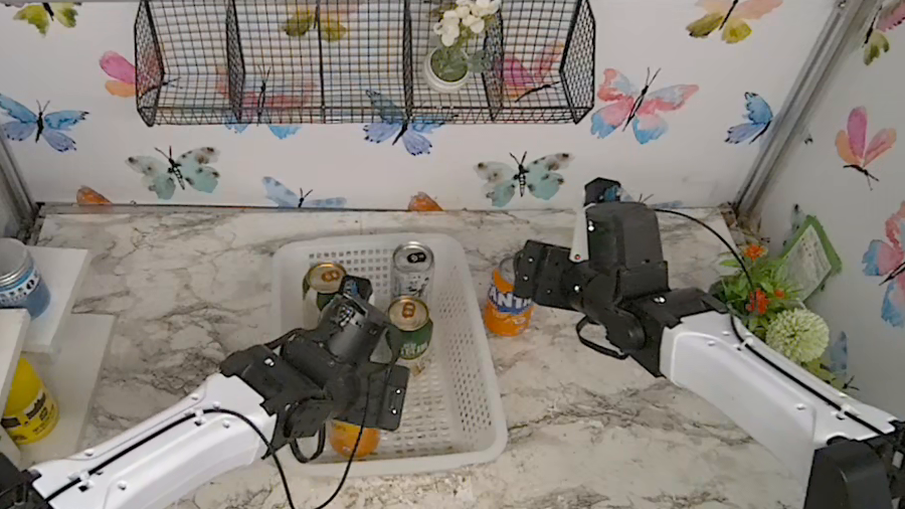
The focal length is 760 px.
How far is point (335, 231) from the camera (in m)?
1.213
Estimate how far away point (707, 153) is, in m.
1.180
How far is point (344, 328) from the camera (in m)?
0.655
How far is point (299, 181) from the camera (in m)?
1.224
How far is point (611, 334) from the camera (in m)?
0.695
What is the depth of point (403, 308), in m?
0.963
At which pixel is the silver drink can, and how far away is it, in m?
(412, 262), 0.975 m
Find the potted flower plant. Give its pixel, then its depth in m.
(748, 287), 0.926 m
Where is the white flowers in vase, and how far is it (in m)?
(462, 26), 0.905 m
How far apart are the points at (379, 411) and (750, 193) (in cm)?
81.5
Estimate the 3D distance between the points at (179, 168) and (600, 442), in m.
0.746
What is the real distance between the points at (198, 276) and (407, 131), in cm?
38.6
